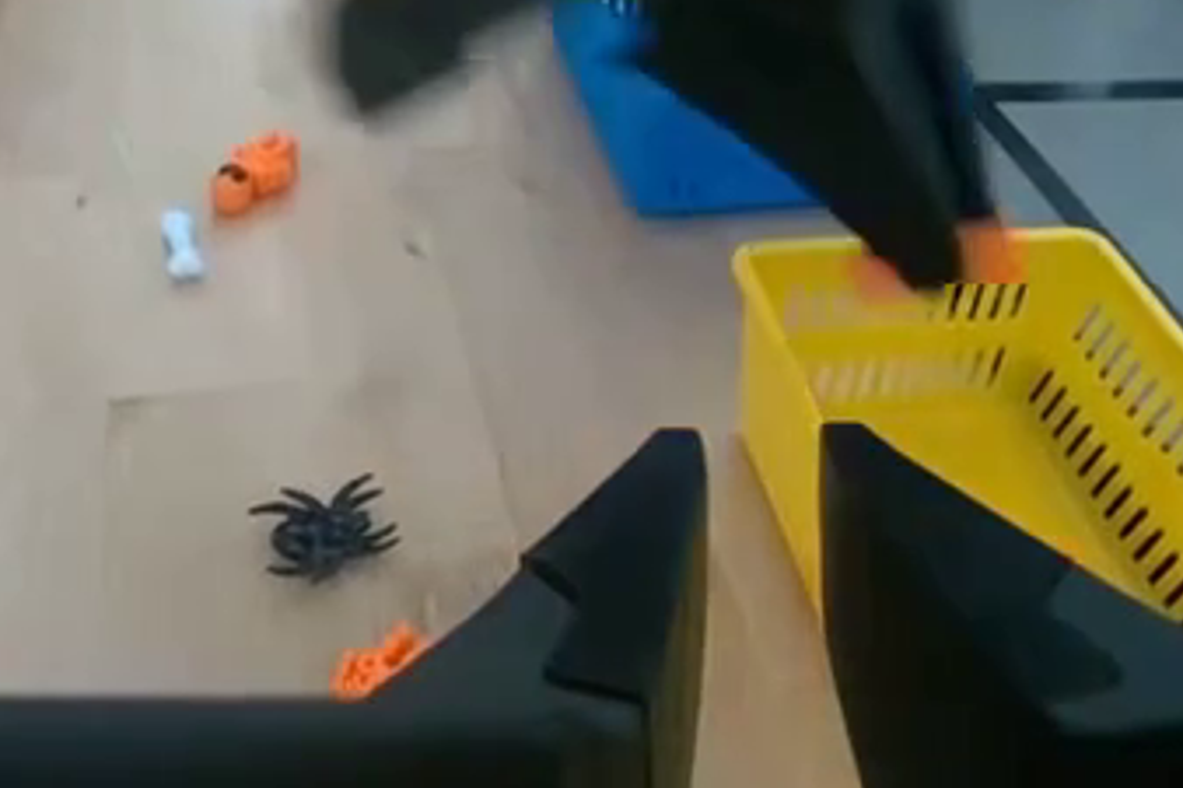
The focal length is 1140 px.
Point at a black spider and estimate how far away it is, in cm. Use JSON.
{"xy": [323, 534], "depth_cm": 27.1}
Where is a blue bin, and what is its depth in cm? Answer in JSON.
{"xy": [687, 166], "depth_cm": 37.2}
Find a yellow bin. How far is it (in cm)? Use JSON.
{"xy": [1037, 386], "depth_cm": 33.1}
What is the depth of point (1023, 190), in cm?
199.3
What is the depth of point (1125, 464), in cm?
30.0
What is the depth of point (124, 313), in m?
0.314
